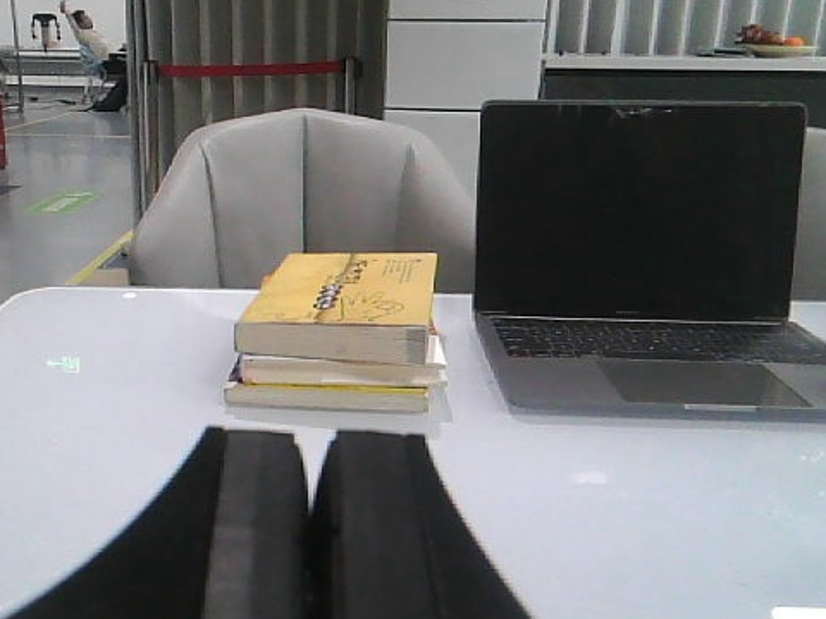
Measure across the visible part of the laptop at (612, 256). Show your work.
Physical size ≈ 29.6 cm
Edges: (478, 254), (793, 260)
Apparent size = √((793 − 478)² + (260 − 254)²) = 315 px
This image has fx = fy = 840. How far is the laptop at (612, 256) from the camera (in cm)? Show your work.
Distance from the camera = focal length × physical size / apparent size = 840 × 29.6 / 315 = 78.9 cm
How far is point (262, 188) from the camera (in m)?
1.172
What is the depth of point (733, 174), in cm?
79.9
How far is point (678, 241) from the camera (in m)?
0.809
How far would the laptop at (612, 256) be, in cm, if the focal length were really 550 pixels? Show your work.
Distance from the camera = focal length × physical size / apparent size = 550 × 29.6 / 315 = 51.7 cm
